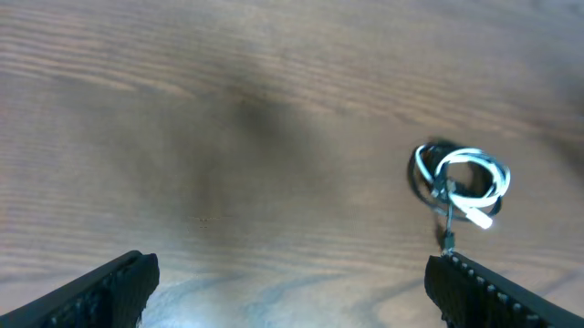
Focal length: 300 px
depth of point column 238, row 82 About 0.343 meters.
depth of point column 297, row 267 About 0.298 meters.
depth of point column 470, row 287 About 0.081 meters.
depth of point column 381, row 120 About 0.370 meters.
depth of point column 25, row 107 About 0.287 meters.
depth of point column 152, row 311 About 0.261 meters.
